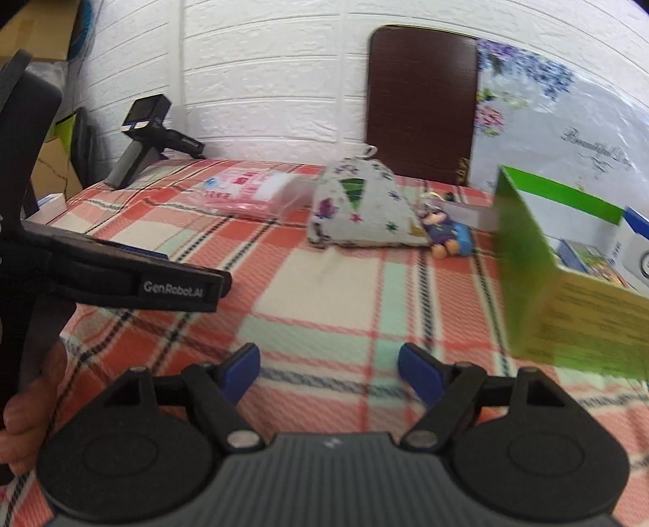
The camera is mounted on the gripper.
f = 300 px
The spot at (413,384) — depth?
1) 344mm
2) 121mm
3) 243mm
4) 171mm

2

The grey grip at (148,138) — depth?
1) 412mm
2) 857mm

1

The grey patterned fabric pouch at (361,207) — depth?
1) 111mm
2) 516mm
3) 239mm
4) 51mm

3

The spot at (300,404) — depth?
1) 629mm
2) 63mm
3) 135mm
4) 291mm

3

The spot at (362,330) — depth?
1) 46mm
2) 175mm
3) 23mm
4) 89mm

2

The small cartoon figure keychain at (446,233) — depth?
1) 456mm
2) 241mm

2

